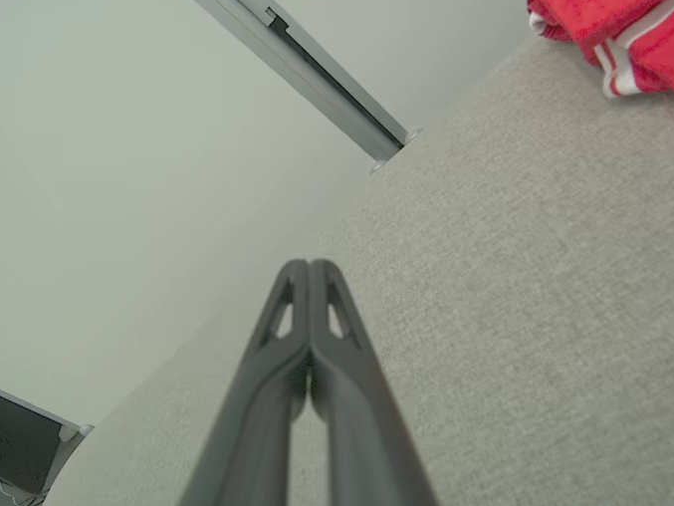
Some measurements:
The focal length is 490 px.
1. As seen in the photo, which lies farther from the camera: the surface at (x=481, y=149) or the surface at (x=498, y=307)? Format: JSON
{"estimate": "surface at (x=481, y=149)"}
